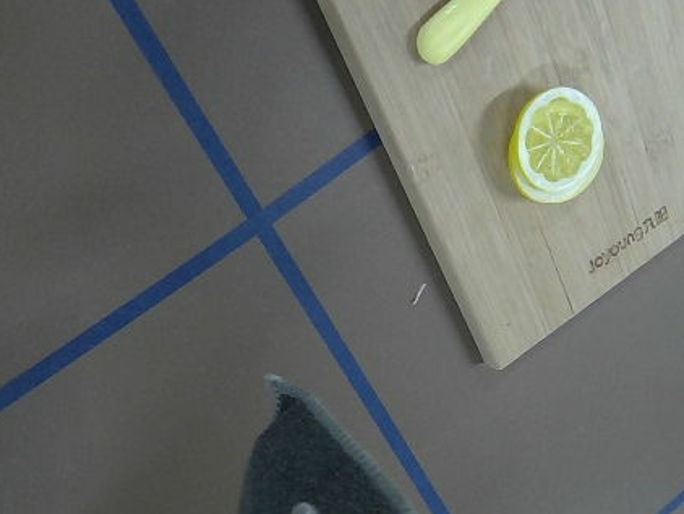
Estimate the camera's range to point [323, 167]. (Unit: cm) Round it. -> 41 centimetres, roughly.
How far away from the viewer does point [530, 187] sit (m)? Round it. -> Point [530, 187] sits about 0.43 metres away.
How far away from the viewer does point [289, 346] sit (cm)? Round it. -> 43 centimetres or so.
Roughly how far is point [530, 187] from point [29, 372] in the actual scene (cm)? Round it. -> Around 29 centimetres, point to point.
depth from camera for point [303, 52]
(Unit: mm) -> It's roughly 394 millimetres from the lens.
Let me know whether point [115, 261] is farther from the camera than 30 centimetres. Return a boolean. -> True
